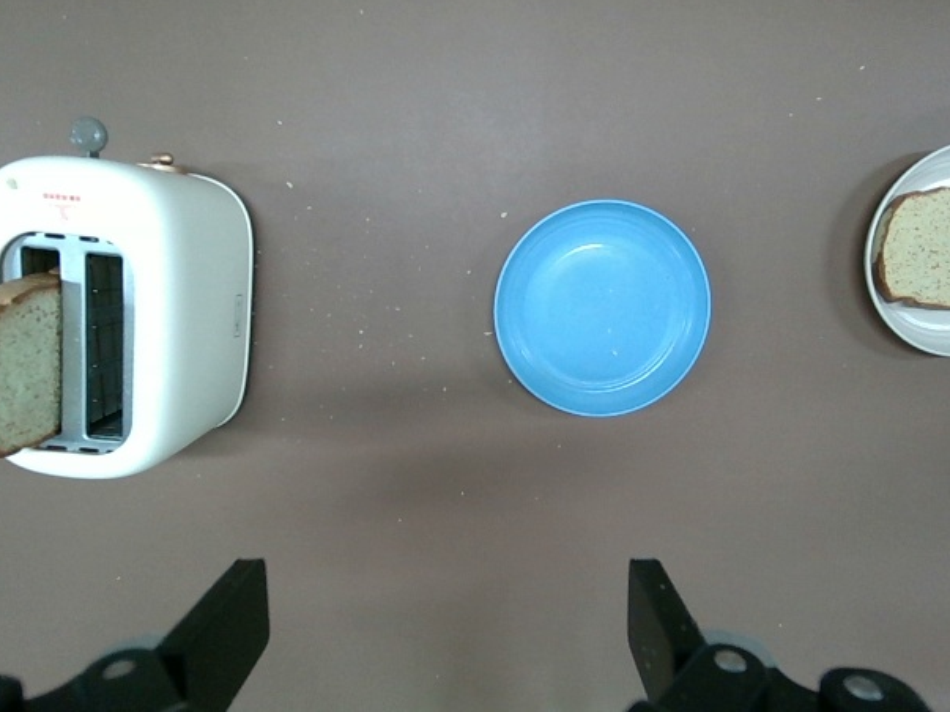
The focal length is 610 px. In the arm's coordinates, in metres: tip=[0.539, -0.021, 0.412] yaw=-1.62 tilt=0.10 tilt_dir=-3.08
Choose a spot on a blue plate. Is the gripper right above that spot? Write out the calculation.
Blue plate: pixel (604, 293)
Spot straight below the gripper: (472, 324)
Offset right in the picture ≈ 0.123 m
Offset up in the picture ≈ 0.027 m
Picture right, in the arm's axes = (cos(yaw), sin(yaw)) = (cos(-1.62), sin(-1.62)) = (-0.049, -0.999)
Picture up, in the arm's axes = (-sin(yaw), cos(yaw)) = (0.999, -0.049)
Move = offset right × picture right + offset up × picture up = 0.123 × (-0.049, -0.999) + 0.027 × (0.999, -0.049) = (0.021, -0.124) m
New position = tip + move = (0.539, -0.021) + (0.021, -0.124) = (0.560, -0.145) m
Distance to move = √(0.021² + (-0.124)²) = 0.126 m
Lined up (within 0.02 m)? 0.126 ≥ 0.02, so no
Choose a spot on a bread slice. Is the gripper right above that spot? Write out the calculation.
Bread slice: pixel (19, 311)
Spot straight below the gripper: (472, 324)
Offset right in the picture ≈ -0.275 m
Offset up in the picture ≈ 0.045 m
Picture right, in the arm's axes = (cos(yaw), sin(yaw)) = (cos(-1.62), sin(-1.62)) = (-0.049, -0.999)
Picture up, in the arm's axes = (-sin(yaw), cos(yaw)) = (0.999, -0.049)
Move = offset right × picture right + offset up × picture up = -0.275 × (-0.049, -0.999) + 0.045 × (0.999, -0.049) = (0.058, 0.273) m
New position = tip + move = (0.539, -0.021) + (0.058, 0.273) = (0.597, 0.252) m
Distance to move = √(0.058² + 0.273²) = 0.279 m
Lined up (within 0.02 m)? 0.279 ≥ 0.02, so no
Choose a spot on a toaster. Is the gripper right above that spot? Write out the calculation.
Toaster: pixel (148, 240)
Spot straight below the gripper: (472, 324)
Offset right in the picture ≈ -0.211 m
Offset up in the picture ≈ 0.086 m
Picture right, in the arm's axes = (cos(yaw), sin(yaw)) = (cos(-1.62), sin(-1.62)) = (-0.049, -0.999)
Picture up, in the arm's axes = (-sin(yaw), cos(yaw)) = (0.999, -0.049)
Move = offset right × picture right + offset up × picture up = -0.211 × (-0.049, -0.999) + 0.086 × (0.999, -0.049) = (0.096, 0.207) m
New position = tip + move = (0.539, -0.021) + (0.096, 0.207) = (0.635, 0.186) m
Distance to move = √(0.096² + 0.207²) = 0.228 m
Lined up (within 0.02 m)? 0.228 ≥ 0.02, so no
